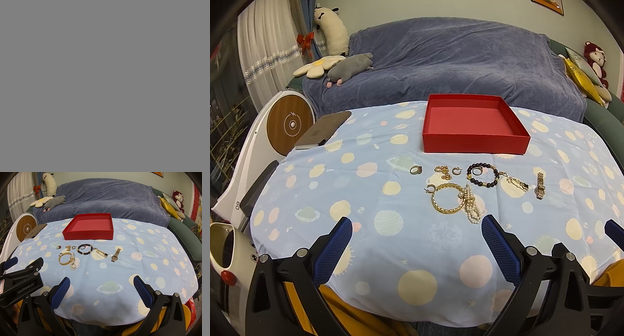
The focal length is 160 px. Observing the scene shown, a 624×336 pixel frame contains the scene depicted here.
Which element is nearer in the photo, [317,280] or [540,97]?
[317,280]

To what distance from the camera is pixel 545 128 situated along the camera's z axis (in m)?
0.38

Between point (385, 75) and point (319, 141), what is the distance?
775 millimetres

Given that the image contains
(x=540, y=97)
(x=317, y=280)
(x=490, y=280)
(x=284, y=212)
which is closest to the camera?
(x=317, y=280)

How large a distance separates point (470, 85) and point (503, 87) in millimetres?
210

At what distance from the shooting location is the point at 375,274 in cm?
18.9

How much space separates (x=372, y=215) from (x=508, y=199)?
23.8cm

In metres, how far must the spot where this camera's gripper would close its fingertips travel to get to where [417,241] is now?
0.11

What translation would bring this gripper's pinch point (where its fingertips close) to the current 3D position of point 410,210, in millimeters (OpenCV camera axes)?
(-13, 25, 130)

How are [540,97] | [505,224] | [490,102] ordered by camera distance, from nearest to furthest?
[505,224] → [490,102] → [540,97]

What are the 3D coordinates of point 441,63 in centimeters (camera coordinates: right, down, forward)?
(17.8, -85.3, 101.4)

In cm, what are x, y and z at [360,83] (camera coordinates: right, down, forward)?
(-40.1, -62.4, 93.1)

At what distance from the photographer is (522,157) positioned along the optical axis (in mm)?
313

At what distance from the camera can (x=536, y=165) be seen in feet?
0.96

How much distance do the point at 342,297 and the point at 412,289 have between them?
10.7cm

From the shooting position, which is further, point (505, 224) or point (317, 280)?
point (505, 224)

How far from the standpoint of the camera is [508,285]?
0.15 metres

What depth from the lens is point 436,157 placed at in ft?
1.11

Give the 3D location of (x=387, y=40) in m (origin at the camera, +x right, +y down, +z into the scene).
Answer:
(-0.291, -1.277, 1.119)

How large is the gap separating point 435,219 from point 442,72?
3.061 ft

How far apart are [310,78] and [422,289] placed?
4.766ft

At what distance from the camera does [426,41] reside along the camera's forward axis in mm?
984

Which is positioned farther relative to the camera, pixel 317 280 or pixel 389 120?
pixel 389 120

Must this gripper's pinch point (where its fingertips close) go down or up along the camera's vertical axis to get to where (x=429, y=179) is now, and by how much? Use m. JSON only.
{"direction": "up", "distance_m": 0.024}

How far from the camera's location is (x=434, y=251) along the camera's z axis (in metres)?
0.21

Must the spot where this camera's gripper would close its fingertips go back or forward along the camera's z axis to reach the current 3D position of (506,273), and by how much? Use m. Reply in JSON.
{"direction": "back", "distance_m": 0.066}

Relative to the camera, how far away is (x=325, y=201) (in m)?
0.29
